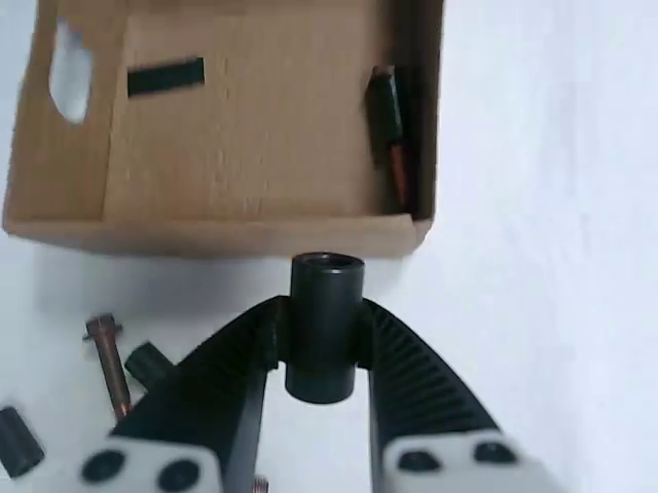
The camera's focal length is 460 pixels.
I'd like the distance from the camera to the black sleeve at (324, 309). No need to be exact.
13cm

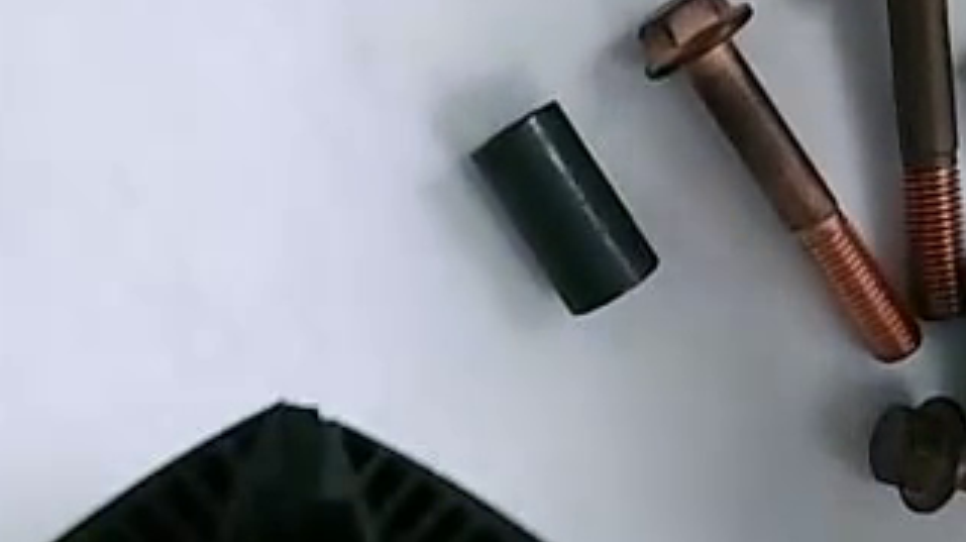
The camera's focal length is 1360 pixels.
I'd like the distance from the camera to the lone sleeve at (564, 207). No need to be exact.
22cm

